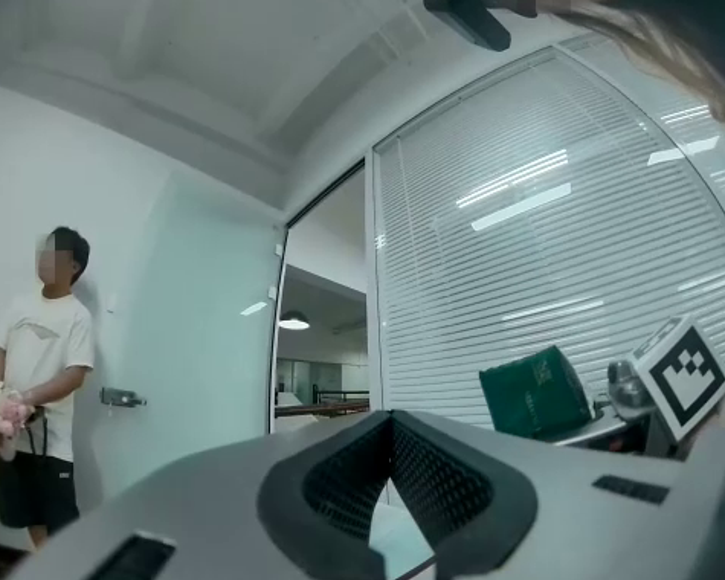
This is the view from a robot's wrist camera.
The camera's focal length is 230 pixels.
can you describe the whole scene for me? a wide-angle view from a gripper shows a white-walled room with an open frosted glass door and a big window covered by blinds. someone in a white t-shirt and black shorts stands by the wall on the left, holding something pink. on the right there's a green box-like object and a white panel with a black and white square marker.
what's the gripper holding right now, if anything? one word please nothing
what is distance of pixel column 458, row 180 to the camera
Reply in plain English. From the lens, pixel column 458, row 180 is about 0.75 m away.
Check whether the open doorway @ column 321, row 350 lies at a greater depth than the pale door @ column 191, row 357. Yep.
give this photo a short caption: gripper view of an office with an open door
Give me the depth of pixel column 277, row 228. Reply in plain English. The camera is separated from pixel column 277, row 228 by 1.70 m.
I need the actual distance from the pale door @ column 191, row 357 to the open doorway @ column 321, row 350, not the on-screen one. Reply in plain English. A straight line from the pale door @ column 191, row 357 to the open doorway @ column 321, row 350 would be 3.17 m long.
